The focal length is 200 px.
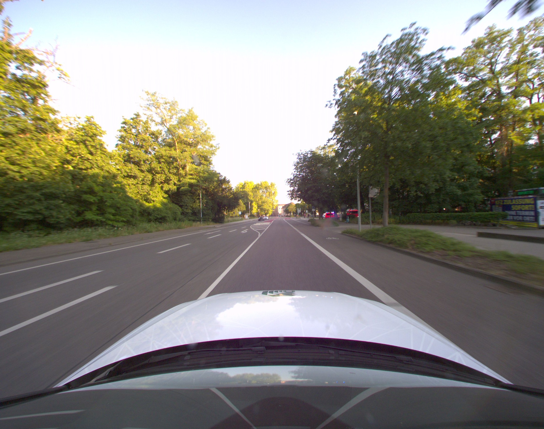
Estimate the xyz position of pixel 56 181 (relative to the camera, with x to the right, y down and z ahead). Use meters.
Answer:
(-15.38, -2.22, 14.29)

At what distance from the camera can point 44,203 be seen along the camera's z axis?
538 inches

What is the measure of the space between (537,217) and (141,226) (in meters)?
35.9

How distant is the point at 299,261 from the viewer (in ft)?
21.5

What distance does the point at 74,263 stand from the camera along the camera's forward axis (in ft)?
25.8

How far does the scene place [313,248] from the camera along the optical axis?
30.0 ft

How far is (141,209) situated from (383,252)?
27.0 meters

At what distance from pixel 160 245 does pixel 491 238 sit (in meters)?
17.3

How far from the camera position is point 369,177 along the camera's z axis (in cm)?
1344

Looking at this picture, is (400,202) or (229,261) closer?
(229,261)

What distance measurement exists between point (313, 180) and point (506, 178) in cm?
2362

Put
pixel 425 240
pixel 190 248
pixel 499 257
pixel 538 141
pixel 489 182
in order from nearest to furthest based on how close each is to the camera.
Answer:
1. pixel 499 257
2. pixel 425 240
3. pixel 190 248
4. pixel 538 141
5. pixel 489 182

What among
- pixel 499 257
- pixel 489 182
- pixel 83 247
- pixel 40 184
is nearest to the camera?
pixel 499 257

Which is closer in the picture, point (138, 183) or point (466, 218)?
point (466, 218)

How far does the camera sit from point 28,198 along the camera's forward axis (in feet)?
42.8

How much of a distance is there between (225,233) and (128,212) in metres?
9.59

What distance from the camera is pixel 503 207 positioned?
20.3m

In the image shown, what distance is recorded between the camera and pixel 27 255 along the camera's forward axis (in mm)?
9698

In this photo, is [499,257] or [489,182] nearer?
[499,257]

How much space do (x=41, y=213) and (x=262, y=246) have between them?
15.5 metres

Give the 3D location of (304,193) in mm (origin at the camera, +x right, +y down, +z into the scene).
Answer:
(4141, -2803, 29484)

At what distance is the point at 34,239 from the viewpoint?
12.1 m

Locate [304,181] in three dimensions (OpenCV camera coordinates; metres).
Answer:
(4.21, -4.67, 30.51)
